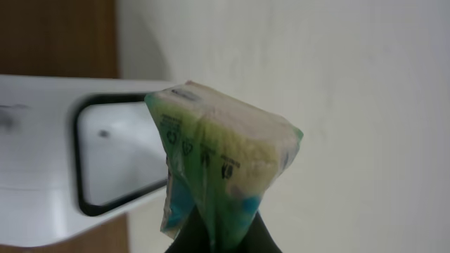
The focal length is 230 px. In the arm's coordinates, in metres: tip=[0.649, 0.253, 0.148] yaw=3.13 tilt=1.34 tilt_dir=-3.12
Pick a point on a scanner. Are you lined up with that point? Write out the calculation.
Scanner: pixel (42, 161)
Going straight down, the gripper lands at: (57, 178)
Offset right in the image ≈ -0.002 m
Offset up in the image ≈ 0.010 m
Image right, in the arm's axes = (cos(yaw), sin(yaw)) = (cos(3.13), sin(3.13)) = (-1.000, 0.012)
Image up, in the arm's axes = (-sin(yaw), cos(yaw)) = (-0.012, -1.000)
Move = offset right × image right + offset up × image up = -0.002 × (-1.000, 0.012) + 0.010 × (-0.012, -1.000) = (0.002, -0.010) m
Goal = tip + move = (0.649, 0.253) + (0.002, -0.010) = (0.651, 0.243) m
Length of the move = √(0.002² + (-0.010)²) = 0.010 m
Lined up (within 0.02 m)? 0.010 < 0.02, so yes
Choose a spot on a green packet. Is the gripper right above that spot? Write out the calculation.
Green packet: pixel (221, 165)
Going straight down, the gripper lands at: (57, 178)
Offset right in the image ≈ -0.014 m, ignoring height (the point only appears right of the landing spot because of the viewpoint)
Offset up in the image ≈ 0.031 m
Image right, in the arm's axes = (cos(yaw), sin(yaw)) = (cos(3.13), sin(3.13)) = (-1.000, 0.012)
Image up, in the arm's axes = (-sin(yaw), cos(yaw)) = (-0.012, -1.000)
Move = offset right × image right + offset up × image up = -0.014 × (-1.000, 0.012) + 0.031 × (-0.012, -1.000) = (0.014, -0.031) m
Goal = tip + move = (0.649, 0.253) + (0.014, -0.031) = (0.663, 0.222) m
Length of the move = √(0.014² + (-0.031)²) = 0.034 m
Lined up (within 0.02 m)? 0.034 ≥ 0.02, so no
